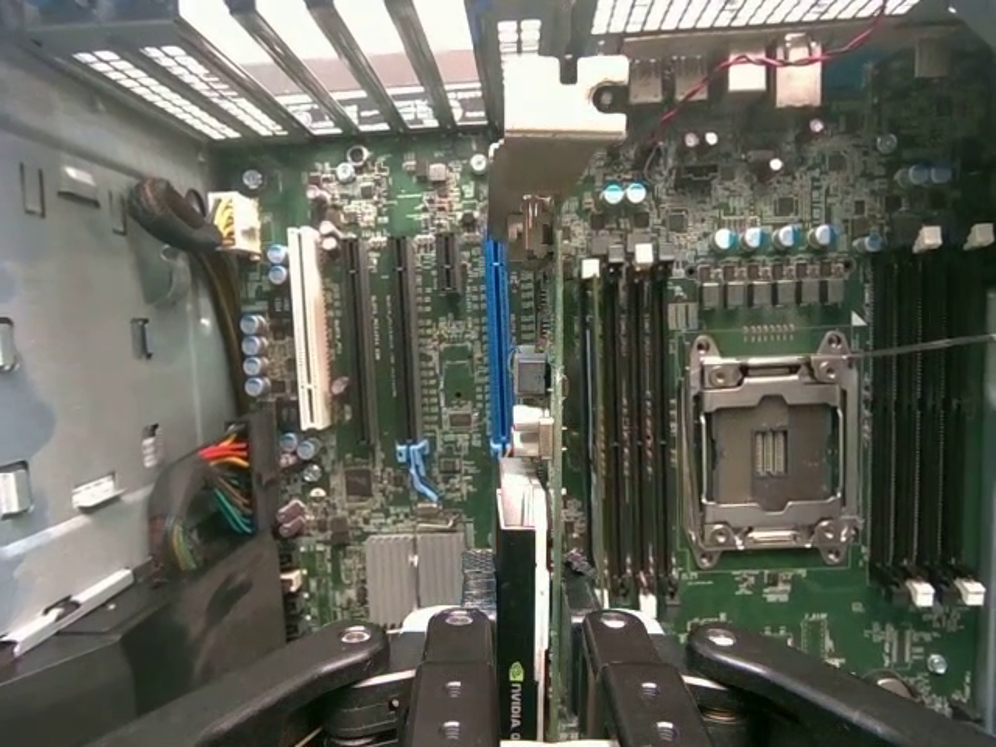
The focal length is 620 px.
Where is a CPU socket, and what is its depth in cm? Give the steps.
Position in the image: (772, 431)
Edges: (770, 357), (772, 549)
Span in the image = √((772 - 770)² + (549 - 357)²) = 192 px
Physical span ≈ 8.4 cm
Distance = focal length · physical span / span in the image = 620 · 8.4 / 192 = 27.1 cm
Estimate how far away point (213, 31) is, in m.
0.169
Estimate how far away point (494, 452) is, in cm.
26.7
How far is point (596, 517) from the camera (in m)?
0.264
